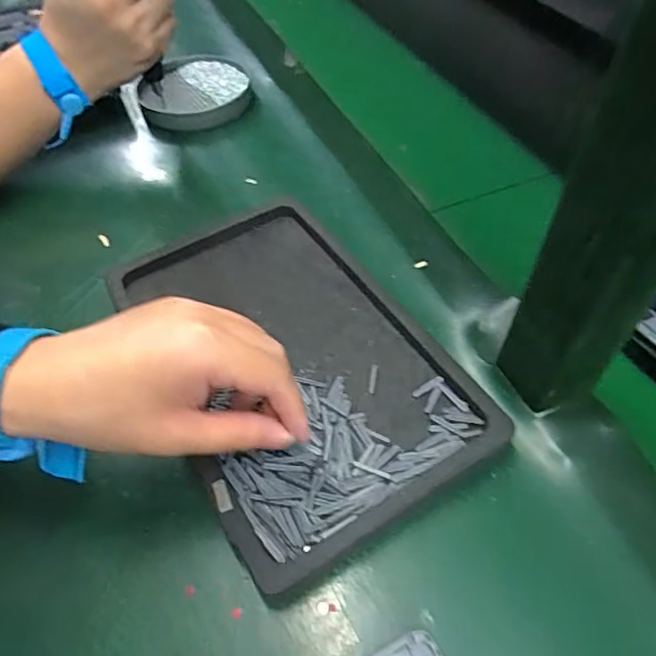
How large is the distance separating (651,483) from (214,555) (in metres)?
0.23

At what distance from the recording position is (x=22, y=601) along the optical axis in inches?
10.62

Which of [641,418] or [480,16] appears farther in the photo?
[480,16]

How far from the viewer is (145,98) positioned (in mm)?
512

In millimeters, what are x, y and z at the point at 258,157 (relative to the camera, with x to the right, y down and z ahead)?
(-66, -160, 508)

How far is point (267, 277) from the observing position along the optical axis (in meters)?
0.39

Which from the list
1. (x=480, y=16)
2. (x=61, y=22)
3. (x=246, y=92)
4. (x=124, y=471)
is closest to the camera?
(x=124, y=471)

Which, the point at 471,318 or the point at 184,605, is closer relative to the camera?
the point at 184,605

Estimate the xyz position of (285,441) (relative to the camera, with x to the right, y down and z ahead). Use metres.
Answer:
(-0.021, 0.056, 0.267)

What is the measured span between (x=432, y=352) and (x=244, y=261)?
15.8cm

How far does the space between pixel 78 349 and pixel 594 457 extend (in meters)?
0.26

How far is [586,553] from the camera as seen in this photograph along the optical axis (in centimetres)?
26.6

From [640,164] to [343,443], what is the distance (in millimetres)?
189

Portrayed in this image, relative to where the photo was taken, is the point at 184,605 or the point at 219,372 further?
the point at 184,605

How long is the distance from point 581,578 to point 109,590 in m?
0.23

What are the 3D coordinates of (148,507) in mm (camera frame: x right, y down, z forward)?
(-98, 98, 295)

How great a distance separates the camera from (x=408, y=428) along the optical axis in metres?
0.30

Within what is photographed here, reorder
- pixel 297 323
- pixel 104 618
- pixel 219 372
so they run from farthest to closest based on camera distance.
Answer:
pixel 297 323 > pixel 104 618 > pixel 219 372

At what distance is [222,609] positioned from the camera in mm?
263

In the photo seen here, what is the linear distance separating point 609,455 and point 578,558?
59mm

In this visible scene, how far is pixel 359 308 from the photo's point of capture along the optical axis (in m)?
0.36

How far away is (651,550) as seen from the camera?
0.872 feet

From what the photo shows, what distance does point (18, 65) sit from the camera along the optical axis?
42.2 centimetres
